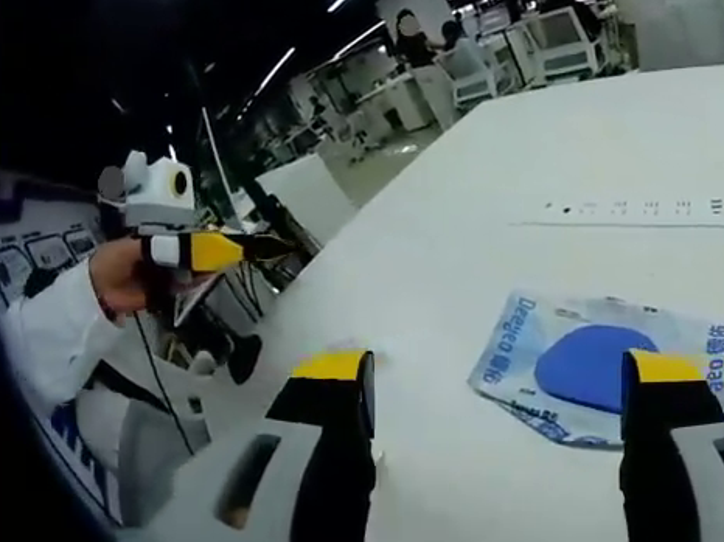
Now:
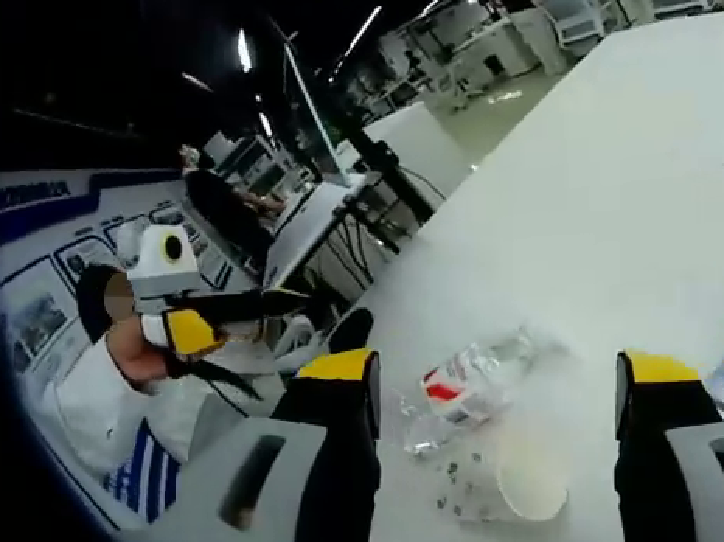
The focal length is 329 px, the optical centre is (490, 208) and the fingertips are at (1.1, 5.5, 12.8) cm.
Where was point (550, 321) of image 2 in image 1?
[382, 337]
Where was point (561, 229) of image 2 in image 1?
[397, 272]
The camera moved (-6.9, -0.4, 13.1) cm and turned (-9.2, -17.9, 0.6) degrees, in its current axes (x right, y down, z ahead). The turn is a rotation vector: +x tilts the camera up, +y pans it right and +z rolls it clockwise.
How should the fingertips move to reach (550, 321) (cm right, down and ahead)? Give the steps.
Same point in image 1: (382, 337)
Lens distortion: too large to triangulate
Depth ≈ 28.8 cm
Right of the camera ≈ 5.5 cm
Down from the camera ≈ 10.5 cm
From the fingertips = (right, down, depth) - fingertips = (5.5, 10.5, 28.8) - (1.1, 5.5, 12.8) = (4.4, 5.0, 16.0) cm
If I closed now, would that point be between the fingertips? no
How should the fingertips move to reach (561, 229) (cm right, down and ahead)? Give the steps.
Same point in image 1: (397, 272)
Lens distortion: too large to triangulate
Depth ≈ 37.5 cm
Right of the camera = (x - centre x) · depth / focal length = (561 - 490) · 37.5 / 329 = 8.1 cm
Down from the camera = (y - centre y) · depth / focal length = (229 - 208) · 37.5 / 329 = 2.4 cm
From the fingertips = (right, down, depth) - fingertips = (8.1, 2.4, 37.5) - (1.1, 5.5, 12.8) = (7.0, -3.1, 24.7) cm
If I closed now, would that point be between the fingertips? no
